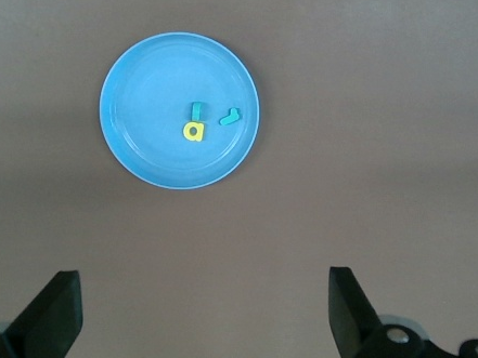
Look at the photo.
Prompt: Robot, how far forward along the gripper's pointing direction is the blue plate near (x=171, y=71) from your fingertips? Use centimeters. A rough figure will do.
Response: ~37 centimeters

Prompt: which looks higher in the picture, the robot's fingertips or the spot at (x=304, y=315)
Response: the robot's fingertips

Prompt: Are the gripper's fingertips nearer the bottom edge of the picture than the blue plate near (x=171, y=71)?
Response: yes

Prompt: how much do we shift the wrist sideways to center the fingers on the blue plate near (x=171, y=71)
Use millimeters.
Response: 69 millimeters left

